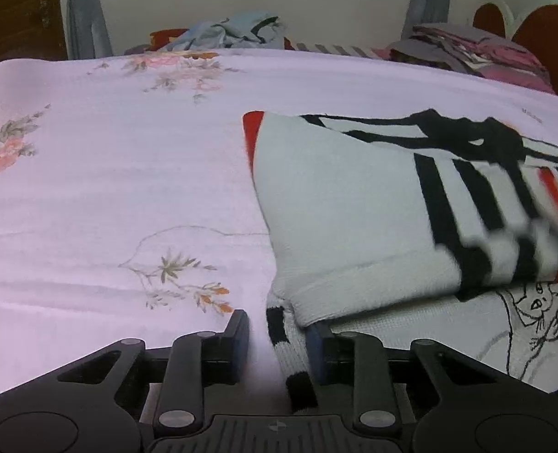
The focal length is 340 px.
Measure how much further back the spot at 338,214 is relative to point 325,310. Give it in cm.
5.0 cm, approximately.
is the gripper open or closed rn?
open, fingers apart
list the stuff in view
black gripper fingers, striped white garment, floral sheet, other fabrics at the back
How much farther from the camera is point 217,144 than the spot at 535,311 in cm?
Looks like 11.0 cm.
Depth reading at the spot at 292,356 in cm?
Close to 14.1 cm.
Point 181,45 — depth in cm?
107.9 cm.
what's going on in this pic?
A black two-finger gripper is over a pale floral-print sheet, next to a white garment with black stripes and a bit of red trim, with more cloth piled at the back.
